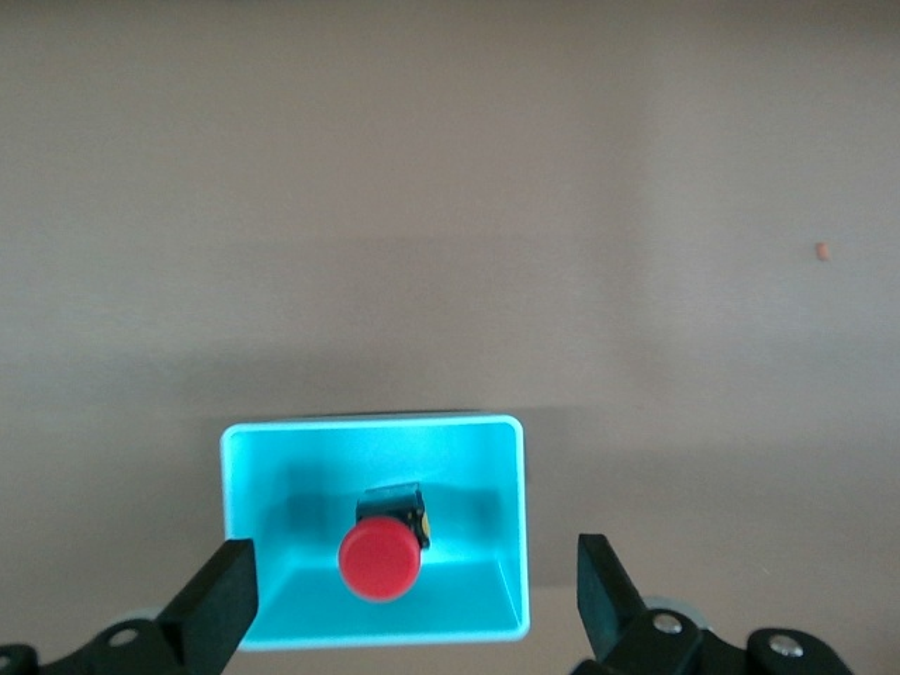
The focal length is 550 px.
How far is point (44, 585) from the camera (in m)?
0.327
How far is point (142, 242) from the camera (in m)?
0.324
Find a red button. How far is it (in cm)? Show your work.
Location: (380, 558)
Opposite edges: (379, 516), (379, 601)
Apparent span = 601 - 516 = 85 px
True span ≈ 3.9 cm
Distance from the camera = focal length * true span / apparent span = 550 * 3.9 / 85 = 25.2 cm
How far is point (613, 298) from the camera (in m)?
0.327
